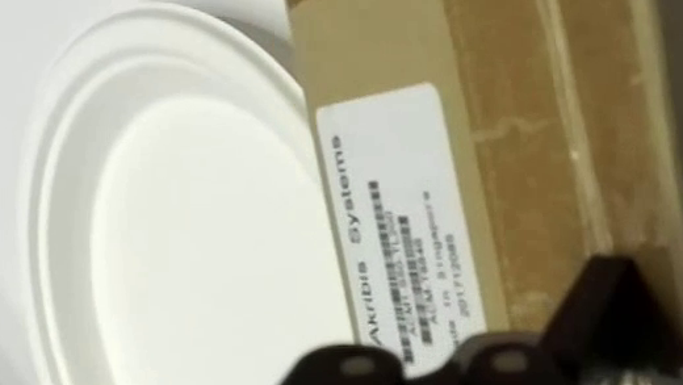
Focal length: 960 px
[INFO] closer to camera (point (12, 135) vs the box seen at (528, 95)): The box seen at (528, 95)
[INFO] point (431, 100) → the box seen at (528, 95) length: 2.6 centimeters
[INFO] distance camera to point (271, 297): 33.2 centimeters
